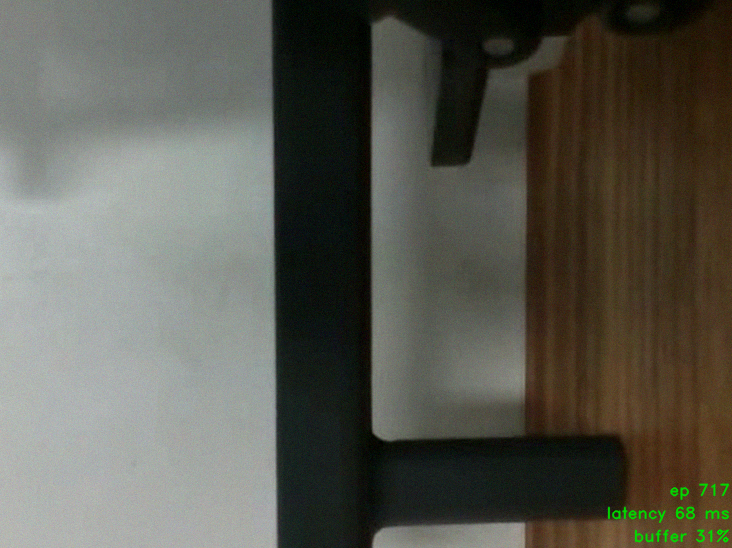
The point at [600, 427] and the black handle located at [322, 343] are 5 cm apart.
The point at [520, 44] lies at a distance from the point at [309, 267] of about 5 cm.
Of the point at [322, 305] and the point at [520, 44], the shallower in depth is the point at [520, 44].
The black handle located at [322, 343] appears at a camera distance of 17 cm.
